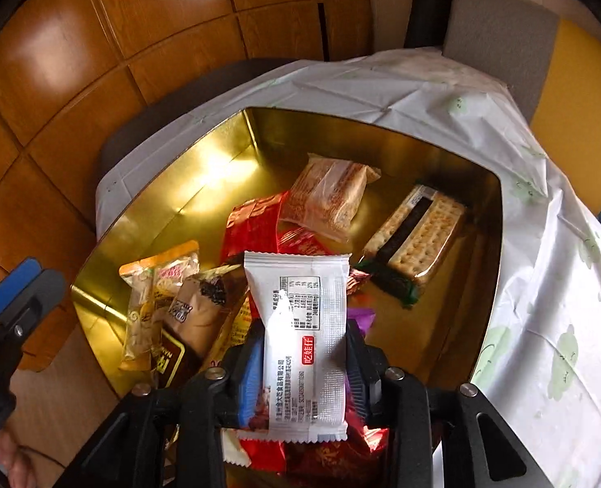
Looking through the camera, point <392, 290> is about 15.7 cm away.
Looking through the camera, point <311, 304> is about 10.8 cm away.
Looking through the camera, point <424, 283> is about 14.4 cm away.
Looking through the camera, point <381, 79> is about 35.6 cm away.
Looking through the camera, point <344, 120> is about 21.2 cm away.
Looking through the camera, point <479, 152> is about 23.6 cm away.
